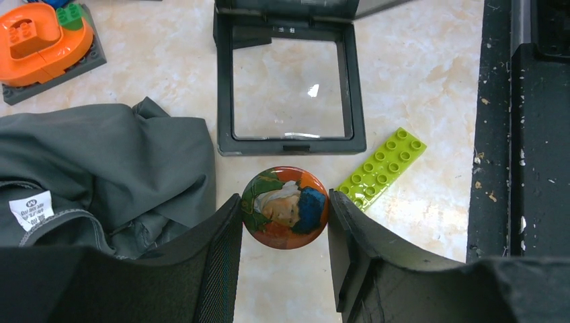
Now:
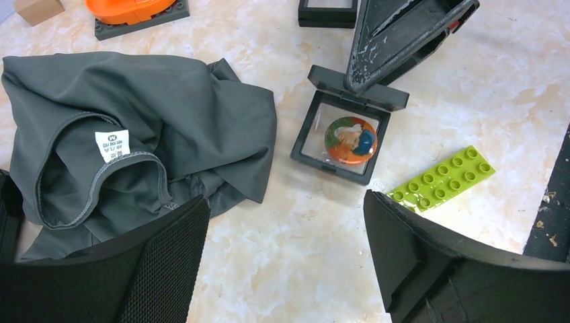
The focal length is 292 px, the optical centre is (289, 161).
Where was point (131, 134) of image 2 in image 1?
[55, 194]
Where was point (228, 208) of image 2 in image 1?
hidden
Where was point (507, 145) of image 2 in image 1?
[432, 120]
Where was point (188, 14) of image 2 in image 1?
[105, 61]
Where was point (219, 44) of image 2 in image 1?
[142, 84]
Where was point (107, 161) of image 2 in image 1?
[27, 229]
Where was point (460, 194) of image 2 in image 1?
[401, 175]
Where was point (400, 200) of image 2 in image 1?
[348, 195]
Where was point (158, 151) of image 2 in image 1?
[93, 205]
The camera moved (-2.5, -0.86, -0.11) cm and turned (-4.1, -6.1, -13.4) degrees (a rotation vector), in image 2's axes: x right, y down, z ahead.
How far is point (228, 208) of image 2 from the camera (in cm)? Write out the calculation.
In image 1: hidden, so can't triangulate
Estimated depth ~ 27.6 cm
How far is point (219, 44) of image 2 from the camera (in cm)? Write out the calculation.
In image 1: (142, 84)
Lens distortion: small
With the camera's turn undone = (142, 84) rotated by (4.1, 6.1, 13.4) degrees = (199, 37)
Disparity in x = 199 - 219 = -20 px
Pixels from centre = 199 - 289 = -90 px
Depth = (focal length * move right - pixels from centre * move ahead) / disparity = (292 * (-2.5) - (-90) * (-0.11)) / (-20) = (-730 - 9.9) / (-20) = -739.9 / (-20) = 37.0 cm
